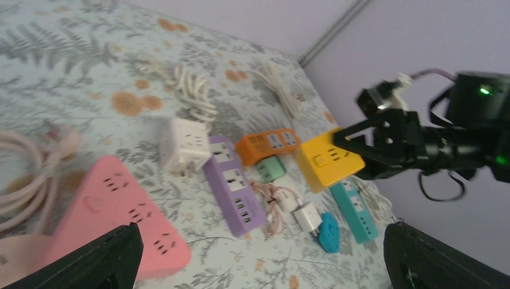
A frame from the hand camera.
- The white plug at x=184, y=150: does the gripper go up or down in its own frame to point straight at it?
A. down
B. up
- A.
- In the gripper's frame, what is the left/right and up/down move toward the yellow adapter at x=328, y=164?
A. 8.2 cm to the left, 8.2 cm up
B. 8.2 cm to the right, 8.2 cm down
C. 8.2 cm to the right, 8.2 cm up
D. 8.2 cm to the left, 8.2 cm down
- B.
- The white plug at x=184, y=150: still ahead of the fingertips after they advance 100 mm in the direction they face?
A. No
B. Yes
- B.
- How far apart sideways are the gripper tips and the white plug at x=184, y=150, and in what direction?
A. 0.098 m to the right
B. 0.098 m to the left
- B.
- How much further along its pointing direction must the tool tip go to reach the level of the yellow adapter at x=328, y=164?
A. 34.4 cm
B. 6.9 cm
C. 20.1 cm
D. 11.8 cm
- C.
